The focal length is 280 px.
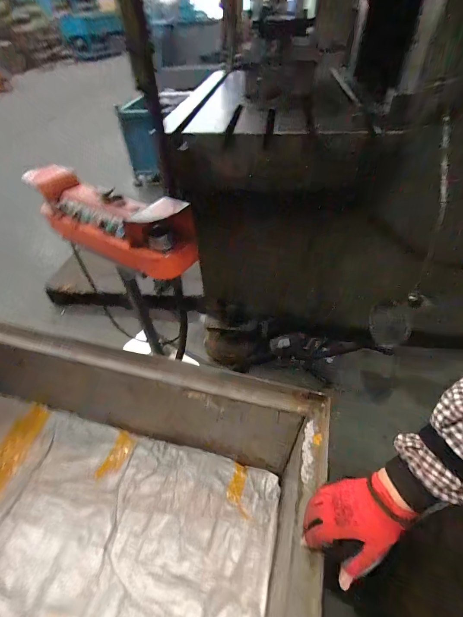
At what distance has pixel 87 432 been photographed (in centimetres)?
98.4

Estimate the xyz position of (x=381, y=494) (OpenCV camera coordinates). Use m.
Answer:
(0.188, 0.234, 0.352)

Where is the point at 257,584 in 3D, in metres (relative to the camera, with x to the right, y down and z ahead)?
(0.064, 0.691, 0.700)

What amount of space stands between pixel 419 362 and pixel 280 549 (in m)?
0.969

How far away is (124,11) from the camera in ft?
1.720

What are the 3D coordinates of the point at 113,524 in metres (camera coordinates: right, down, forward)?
(-0.347, 0.635, 0.823)

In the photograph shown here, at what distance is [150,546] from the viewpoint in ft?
2.594

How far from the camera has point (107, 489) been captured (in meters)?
0.874

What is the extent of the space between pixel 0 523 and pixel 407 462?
1121mm

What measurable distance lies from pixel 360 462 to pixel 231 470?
0.519m

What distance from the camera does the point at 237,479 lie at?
871mm

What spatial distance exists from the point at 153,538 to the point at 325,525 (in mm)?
666

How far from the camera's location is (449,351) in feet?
3.851

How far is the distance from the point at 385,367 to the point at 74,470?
1303 millimetres

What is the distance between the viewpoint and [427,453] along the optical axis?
327 millimetres

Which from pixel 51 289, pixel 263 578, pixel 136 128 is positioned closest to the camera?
pixel 263 578

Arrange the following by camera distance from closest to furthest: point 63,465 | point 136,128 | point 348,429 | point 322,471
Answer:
point 322,471 → point 136,128 → point 63,465 → point 348,429

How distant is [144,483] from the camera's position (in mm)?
888

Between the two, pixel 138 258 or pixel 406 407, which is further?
pixel 406 407

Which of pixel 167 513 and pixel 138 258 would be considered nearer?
pixel 138 258

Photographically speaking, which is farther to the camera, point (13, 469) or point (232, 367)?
point (232, 367)

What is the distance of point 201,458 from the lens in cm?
91.6

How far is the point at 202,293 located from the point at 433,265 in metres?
0.959
